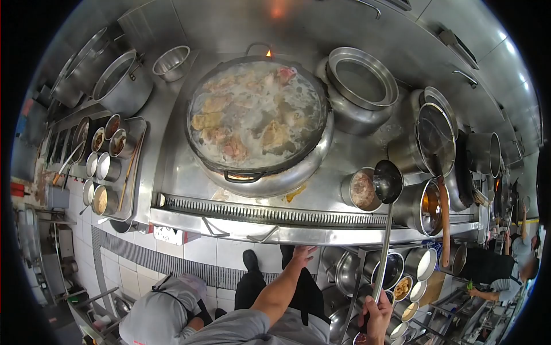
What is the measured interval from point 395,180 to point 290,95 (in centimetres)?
44.0

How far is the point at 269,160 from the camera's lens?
478mm

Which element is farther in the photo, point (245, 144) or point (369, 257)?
point (369, 257)

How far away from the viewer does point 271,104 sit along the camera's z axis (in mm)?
500

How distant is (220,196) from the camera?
0.619 metres

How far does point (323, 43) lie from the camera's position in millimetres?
608

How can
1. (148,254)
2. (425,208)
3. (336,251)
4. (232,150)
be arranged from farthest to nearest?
(148,254), (336,251), (425,208), (232,150)

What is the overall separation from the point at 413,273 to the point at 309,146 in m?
0.740

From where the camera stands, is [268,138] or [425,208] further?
[425,208]

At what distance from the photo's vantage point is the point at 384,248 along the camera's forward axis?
0.386 metres

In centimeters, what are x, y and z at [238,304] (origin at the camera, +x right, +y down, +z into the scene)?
(-16.9, 47.8, 57.2)

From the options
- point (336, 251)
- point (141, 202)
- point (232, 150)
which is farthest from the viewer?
point (336, 251)

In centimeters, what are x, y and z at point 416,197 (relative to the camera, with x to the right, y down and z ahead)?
(50.1, 4.7, 50.8)

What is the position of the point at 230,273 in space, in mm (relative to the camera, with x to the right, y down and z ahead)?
(-424, 749, 1317)

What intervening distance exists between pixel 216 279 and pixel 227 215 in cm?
99.6

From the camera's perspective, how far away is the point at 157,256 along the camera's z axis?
3.860 feet

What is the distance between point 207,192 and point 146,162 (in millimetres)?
286

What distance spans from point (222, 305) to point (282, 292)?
3.787 ft

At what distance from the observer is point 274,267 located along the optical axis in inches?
50.17

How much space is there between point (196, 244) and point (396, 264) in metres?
1.344

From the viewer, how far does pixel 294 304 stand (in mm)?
494

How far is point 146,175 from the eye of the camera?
53.2cm
